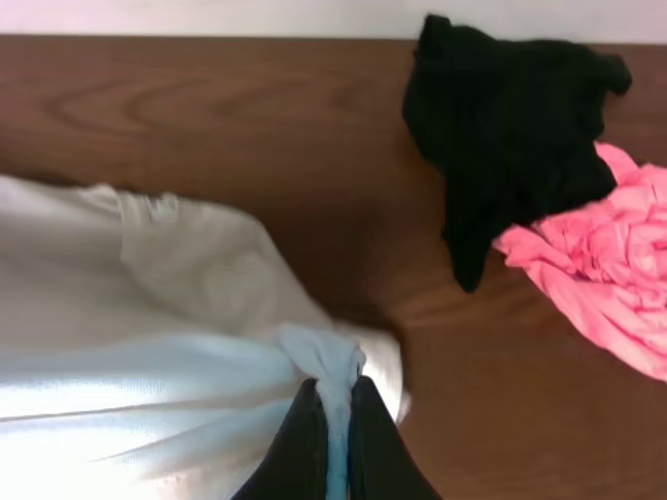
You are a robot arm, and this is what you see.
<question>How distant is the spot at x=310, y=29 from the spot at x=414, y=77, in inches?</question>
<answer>Best guess: 5.8 in.</answer>
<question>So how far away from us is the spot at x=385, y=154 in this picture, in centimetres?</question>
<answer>50.0 cm, roughly.</answer>
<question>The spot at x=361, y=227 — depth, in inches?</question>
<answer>Maybe 18.6 in.</answer>
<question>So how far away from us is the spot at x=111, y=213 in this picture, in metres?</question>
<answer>Somewhere near 0.446 m.</answer>
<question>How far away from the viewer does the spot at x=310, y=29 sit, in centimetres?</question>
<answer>Somewhere near 53.9 cm.</answer>
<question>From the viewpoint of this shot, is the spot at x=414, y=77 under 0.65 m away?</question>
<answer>Yep</answer>
